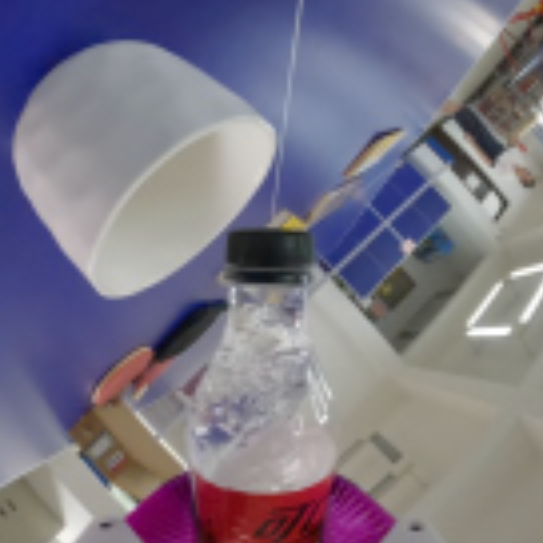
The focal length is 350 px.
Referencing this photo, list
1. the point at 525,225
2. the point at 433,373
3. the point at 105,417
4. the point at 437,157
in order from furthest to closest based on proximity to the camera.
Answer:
the point at 525,225 > the point at 433,373 > the point at 437,157 > the point at 105,417

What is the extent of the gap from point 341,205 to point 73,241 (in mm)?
1145

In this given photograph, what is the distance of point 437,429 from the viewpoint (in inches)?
170.45

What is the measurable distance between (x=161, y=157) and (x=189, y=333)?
73.7 cm

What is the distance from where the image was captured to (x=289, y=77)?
0.922 ft

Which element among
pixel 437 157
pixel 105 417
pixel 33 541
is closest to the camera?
pixel 105 417

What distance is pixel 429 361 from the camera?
20.727 feet

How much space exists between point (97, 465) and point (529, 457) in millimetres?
3697

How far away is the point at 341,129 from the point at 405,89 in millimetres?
205

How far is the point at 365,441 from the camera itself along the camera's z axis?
497.0 centimetres

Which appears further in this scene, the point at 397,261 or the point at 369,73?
the point at 397,261

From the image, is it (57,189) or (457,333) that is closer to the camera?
(57,189)

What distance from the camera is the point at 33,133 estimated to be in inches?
4.64

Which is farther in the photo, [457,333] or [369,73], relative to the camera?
[457,333]

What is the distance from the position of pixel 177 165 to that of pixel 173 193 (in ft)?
0.046

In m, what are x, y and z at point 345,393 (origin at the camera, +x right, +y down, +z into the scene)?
(1.422, 2.260, 6.232)

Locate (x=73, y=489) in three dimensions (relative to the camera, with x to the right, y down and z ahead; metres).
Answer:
(-1.709, 1.778, 2.188)

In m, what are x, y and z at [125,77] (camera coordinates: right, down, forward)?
(-0.059, -0.085, 0.120)

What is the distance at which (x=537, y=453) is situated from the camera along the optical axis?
7.731 feet

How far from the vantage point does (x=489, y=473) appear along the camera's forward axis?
7.669 feet

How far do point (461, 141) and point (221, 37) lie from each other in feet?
29.813

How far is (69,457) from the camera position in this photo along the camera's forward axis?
249.2 centimetres

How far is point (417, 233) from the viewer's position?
6570mm
